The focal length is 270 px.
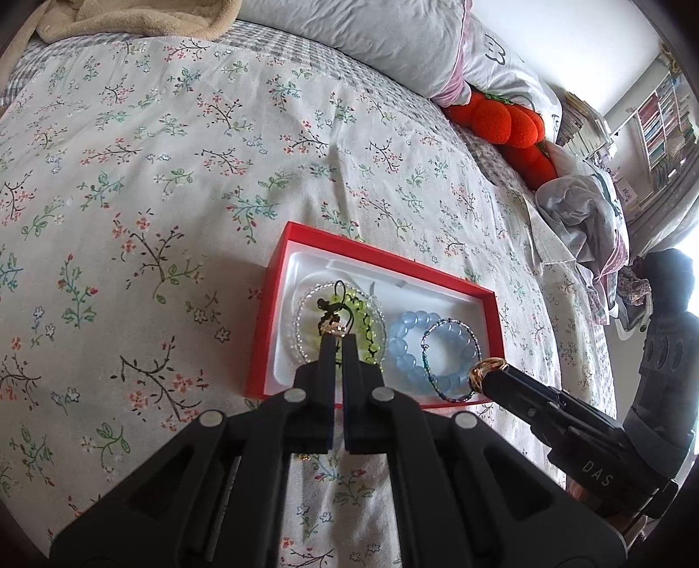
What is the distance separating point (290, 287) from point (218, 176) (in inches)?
5.17

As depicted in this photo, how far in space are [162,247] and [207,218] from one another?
0.131ft

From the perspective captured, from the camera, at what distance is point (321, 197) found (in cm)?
23.6

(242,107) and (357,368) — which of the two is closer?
(357,368)

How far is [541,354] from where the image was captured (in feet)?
1.008

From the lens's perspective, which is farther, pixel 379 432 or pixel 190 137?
pixel 190 137

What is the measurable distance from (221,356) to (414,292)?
13.3cm

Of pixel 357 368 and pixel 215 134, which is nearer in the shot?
pixel 357 368

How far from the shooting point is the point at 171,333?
0.132 metres

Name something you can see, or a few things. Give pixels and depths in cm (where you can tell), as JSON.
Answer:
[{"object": "green bracelet", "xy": [371, 323]}, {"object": "red jewelry box", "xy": [261, 336]}, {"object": "thin teal beaded bracelet", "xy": [455, 332]}, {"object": "clear bead strand", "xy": [302, 319]}, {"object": "floral bedspread", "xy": [153, 174], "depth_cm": 16.9}, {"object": "pale blue bead bracelet", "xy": [410, 344]}]

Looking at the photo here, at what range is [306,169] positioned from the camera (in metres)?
0.263

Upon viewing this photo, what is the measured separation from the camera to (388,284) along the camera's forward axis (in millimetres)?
175

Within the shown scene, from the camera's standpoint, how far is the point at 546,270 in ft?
1.416

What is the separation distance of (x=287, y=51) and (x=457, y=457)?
0.477m

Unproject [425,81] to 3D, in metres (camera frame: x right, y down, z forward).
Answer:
(0.204, -0.452, 0.484)

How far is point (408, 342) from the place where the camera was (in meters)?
0.160

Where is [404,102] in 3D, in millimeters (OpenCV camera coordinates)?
(127, -328, 423)

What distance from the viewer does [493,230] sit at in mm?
411
